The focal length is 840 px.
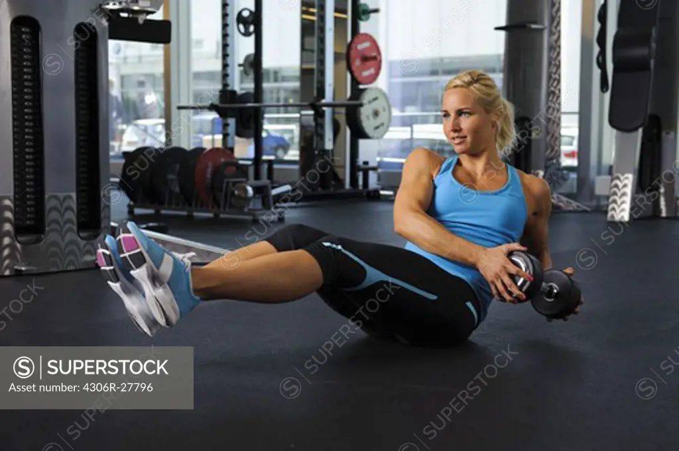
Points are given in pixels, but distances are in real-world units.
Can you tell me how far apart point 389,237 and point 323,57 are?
2873 mm

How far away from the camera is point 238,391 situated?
1.73 m

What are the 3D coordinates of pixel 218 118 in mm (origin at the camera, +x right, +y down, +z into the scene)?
(-1349, -1190, 9359)

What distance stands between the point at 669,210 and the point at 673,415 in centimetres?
482

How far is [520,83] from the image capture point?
637 centimetres

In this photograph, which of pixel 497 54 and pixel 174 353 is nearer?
pixel 174 353

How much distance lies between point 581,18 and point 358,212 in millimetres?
2507

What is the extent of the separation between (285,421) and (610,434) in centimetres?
58

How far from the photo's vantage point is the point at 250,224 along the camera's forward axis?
5473mm

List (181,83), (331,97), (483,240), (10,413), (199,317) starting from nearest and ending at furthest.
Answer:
(10,413) → (483,240) → (199,317) → (331,97) → (181,83)

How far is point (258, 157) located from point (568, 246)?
116 inches

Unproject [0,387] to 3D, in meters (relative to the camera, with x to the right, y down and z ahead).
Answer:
(-0.69, 0.33, 1.70)

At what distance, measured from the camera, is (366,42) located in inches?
295

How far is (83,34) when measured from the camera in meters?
3.45

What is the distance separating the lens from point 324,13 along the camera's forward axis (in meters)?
7.05

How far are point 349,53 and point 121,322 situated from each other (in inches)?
209

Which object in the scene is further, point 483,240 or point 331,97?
point 331,97

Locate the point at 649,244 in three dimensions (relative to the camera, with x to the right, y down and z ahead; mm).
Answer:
(1672, 100, 4527)

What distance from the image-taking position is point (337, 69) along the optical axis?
8.21 m

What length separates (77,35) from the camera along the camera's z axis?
11.2ft

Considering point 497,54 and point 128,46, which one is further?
point 128,46

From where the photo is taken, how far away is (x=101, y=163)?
11.6 ft

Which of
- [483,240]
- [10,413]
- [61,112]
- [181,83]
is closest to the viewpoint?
[10,413]
